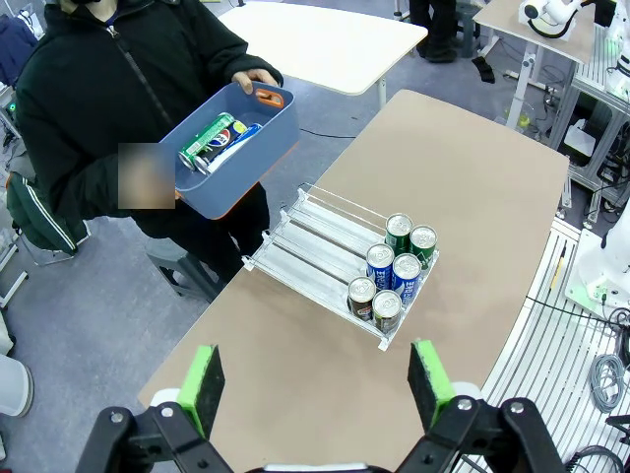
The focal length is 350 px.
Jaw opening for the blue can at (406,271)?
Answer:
4.9 cm
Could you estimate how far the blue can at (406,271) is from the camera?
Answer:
61.5 cm
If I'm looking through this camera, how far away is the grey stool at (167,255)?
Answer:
147.1 cm
